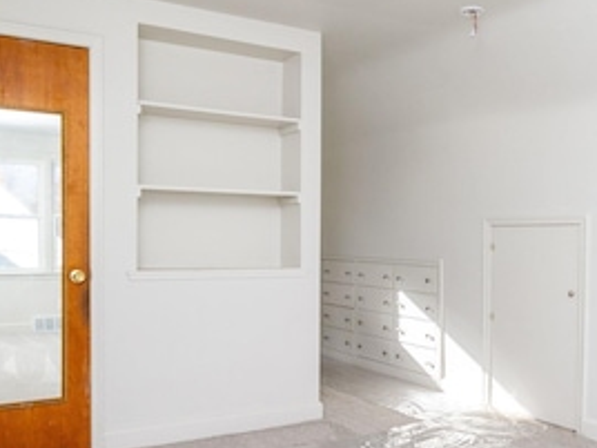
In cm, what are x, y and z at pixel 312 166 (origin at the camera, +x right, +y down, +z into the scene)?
(10, -37, 449)

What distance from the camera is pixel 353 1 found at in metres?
3.83

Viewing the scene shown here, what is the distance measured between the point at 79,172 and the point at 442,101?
2.52 metres

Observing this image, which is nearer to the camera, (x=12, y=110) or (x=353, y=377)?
(x=12, y=110)

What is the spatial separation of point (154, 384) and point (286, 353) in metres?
0.84

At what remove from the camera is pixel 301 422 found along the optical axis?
4.38m

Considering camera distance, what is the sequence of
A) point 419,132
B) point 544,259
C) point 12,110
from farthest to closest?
point 419,132, point 544,259, point 12,110

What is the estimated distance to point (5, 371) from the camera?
362cm

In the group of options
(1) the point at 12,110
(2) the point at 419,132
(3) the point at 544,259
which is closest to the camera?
(1) the point at 12,110

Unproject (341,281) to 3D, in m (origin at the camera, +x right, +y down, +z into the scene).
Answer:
(0.42, 0.54, 6.48)

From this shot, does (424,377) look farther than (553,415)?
Yes

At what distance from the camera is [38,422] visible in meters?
3.68

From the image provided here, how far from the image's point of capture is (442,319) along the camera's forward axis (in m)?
5.19

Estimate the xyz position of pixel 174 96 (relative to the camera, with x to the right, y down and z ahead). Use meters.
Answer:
(-0.74, -0.77, 4.38)

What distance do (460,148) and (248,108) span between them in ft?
5.06

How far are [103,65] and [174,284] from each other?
4.06 ft

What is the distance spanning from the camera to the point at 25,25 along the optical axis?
12.0ft

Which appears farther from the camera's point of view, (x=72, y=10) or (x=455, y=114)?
(x=455, y=114)

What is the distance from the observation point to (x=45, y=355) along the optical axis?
3700mm

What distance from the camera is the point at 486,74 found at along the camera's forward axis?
172 inches

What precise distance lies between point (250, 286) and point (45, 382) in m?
1.23

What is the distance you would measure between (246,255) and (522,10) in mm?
2242

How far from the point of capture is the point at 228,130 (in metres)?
4.55
